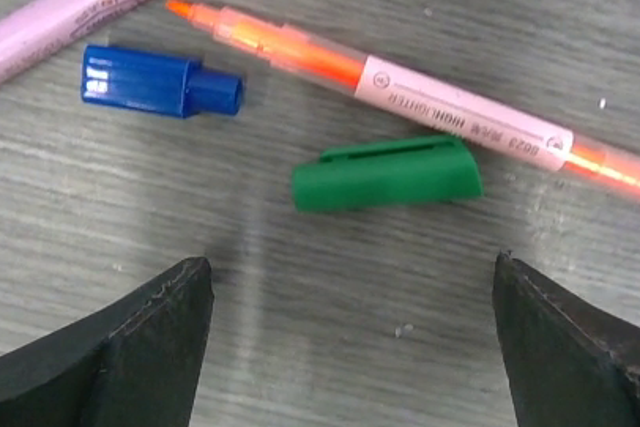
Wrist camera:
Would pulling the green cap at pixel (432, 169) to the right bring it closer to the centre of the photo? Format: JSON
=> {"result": "no"}
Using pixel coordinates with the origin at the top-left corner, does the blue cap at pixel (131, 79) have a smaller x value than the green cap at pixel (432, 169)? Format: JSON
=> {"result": "yes"}
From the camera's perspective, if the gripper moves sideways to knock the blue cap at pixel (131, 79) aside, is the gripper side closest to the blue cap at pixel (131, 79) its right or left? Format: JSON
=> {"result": "left"}
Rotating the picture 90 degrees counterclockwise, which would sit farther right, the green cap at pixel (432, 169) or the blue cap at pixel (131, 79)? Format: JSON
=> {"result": "the green cap"}
